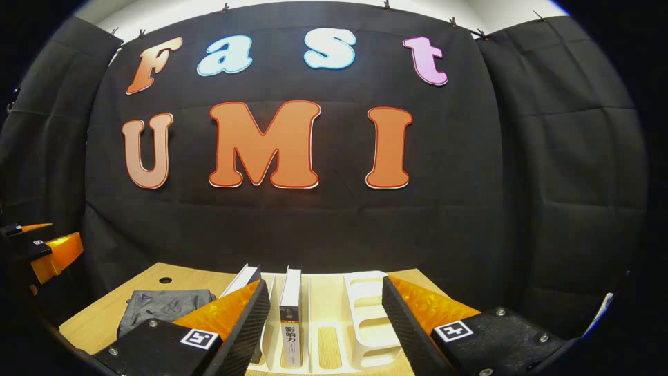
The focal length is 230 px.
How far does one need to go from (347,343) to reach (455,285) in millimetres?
672

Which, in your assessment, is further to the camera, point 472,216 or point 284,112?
point 472,216

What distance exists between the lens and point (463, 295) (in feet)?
2.656

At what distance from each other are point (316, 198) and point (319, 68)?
46.2cm

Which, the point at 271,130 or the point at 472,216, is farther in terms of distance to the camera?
the point at 472,216

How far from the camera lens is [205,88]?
56.3 centimetres

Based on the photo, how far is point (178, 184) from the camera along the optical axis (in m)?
0.623

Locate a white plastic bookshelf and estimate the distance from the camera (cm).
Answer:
[367,321], 32.7 cm

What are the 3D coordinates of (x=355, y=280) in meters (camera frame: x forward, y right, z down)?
(0.438, 0.049, 0.227)

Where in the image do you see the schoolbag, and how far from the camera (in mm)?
[163, 306], 349 mm

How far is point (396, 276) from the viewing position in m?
0.731

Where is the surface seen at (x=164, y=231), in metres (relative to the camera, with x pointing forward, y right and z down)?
(0.646, -0.641, 0.192)

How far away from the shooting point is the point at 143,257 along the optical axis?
63.8 cm

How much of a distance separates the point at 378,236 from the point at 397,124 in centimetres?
42.3

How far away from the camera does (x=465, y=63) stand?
627 millimetres

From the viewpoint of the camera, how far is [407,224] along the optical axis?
28.82 inches

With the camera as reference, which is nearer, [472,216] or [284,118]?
[284,118]

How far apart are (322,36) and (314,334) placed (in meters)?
0.975

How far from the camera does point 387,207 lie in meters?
0.708
